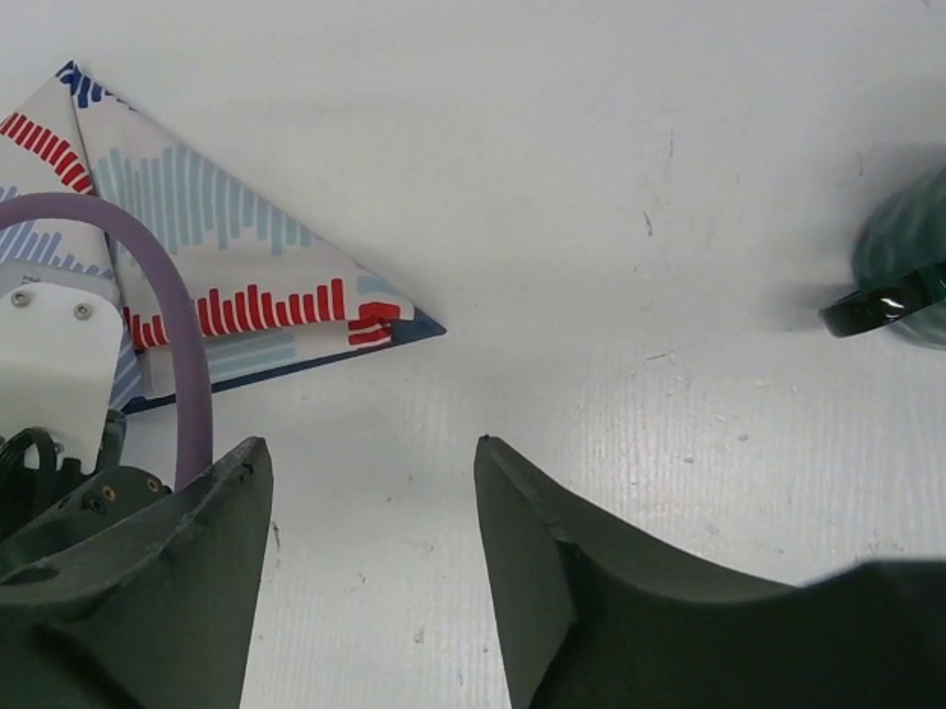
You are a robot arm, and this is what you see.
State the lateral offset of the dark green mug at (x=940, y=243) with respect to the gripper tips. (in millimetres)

right: 215 millimetres

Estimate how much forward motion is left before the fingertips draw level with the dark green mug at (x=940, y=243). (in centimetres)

11.4 centimetres

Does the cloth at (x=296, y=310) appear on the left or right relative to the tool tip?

left

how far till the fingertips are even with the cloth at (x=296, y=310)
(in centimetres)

17.3 centimetres

